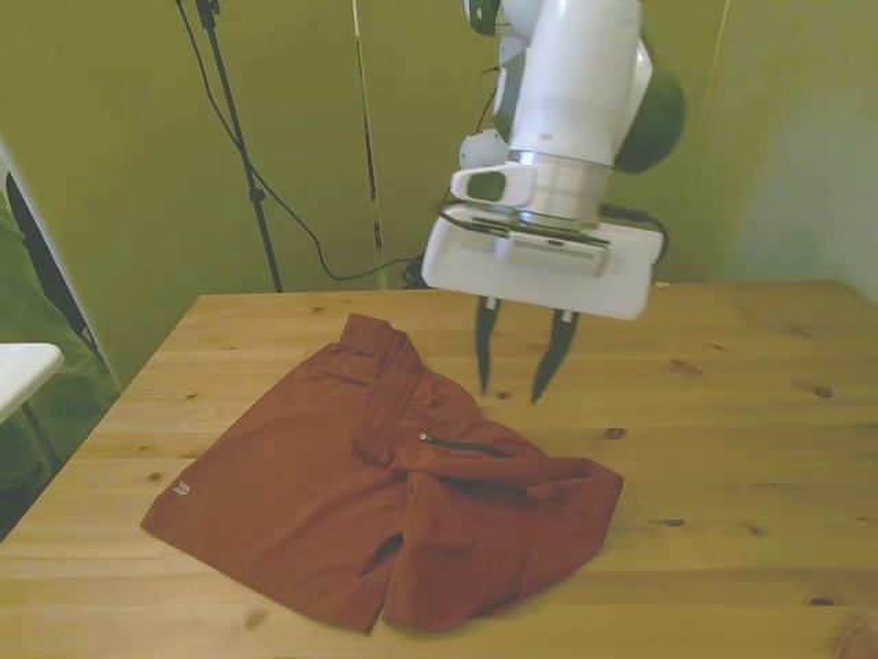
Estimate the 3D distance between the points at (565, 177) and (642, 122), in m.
0.129
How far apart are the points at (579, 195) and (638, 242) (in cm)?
7.3
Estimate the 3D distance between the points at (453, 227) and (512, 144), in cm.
8.3
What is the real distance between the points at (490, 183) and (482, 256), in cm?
6.3
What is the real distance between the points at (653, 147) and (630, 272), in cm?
12.8
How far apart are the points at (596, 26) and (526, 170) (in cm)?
11.1
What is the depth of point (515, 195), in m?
0.429
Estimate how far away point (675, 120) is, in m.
0.489
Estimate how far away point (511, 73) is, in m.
0.462
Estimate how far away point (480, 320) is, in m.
0.487
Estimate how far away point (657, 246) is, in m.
0.467
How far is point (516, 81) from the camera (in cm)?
45.9
